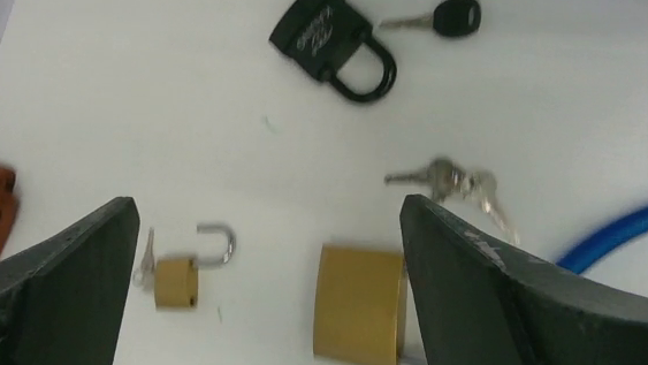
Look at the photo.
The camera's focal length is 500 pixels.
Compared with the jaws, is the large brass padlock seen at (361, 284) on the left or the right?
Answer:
Right, no doubt.
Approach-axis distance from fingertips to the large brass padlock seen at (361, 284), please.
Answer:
Roughly 0.037 m ahead of the tips.
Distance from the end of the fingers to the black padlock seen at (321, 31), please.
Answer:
Roughly 0.195 m.
